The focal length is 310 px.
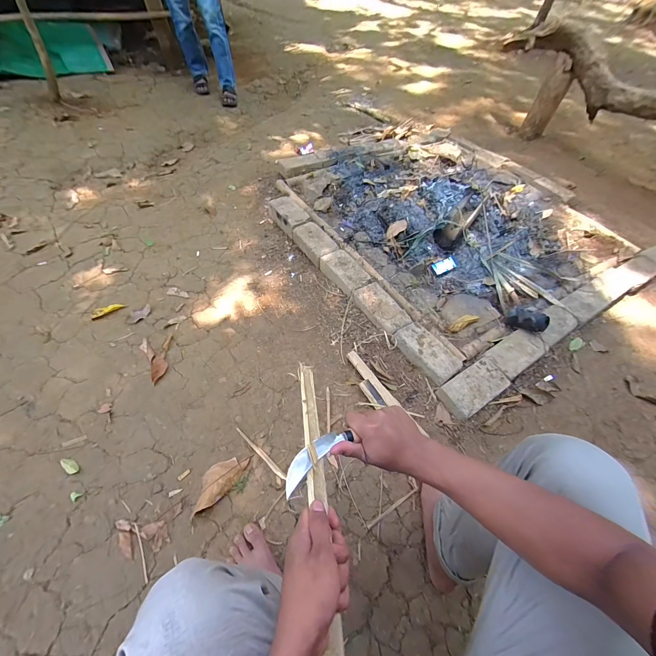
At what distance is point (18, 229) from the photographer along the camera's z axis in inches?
52.66

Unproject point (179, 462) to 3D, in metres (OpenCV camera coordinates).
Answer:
(-0.387, 0.350, 0.802)

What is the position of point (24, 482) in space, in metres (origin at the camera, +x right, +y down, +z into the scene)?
(-0.744, 0.378, 0.757)

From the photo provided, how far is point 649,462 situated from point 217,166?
221.2 centimetres

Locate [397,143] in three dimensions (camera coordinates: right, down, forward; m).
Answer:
(0.432, -1.140, 1.907)

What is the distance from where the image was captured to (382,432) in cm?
42.0

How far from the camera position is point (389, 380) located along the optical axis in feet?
3.119

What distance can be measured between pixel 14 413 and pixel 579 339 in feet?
5.938

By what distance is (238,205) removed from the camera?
151.7 centimetres

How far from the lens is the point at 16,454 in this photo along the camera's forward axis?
31.47 inches

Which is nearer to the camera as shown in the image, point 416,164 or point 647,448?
point 647,448

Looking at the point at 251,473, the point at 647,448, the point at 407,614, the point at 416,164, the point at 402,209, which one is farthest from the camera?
the point at 416,164

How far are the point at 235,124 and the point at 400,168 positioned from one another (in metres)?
1.252

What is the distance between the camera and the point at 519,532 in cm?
33.9

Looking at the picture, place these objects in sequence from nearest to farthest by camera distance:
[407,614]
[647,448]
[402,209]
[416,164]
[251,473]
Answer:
1. [407,614]
2. [251,473]
3. [647,448]
4. [402,209]
5. [416,164]

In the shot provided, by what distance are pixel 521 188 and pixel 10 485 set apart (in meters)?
2.354

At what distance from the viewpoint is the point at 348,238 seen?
130.9 centimetres

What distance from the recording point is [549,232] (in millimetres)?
1519

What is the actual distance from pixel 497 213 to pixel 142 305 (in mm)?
1663

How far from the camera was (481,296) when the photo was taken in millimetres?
1195

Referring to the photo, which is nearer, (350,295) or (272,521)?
(272,521)

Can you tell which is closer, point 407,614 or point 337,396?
point 407,614

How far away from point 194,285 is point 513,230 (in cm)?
148.0
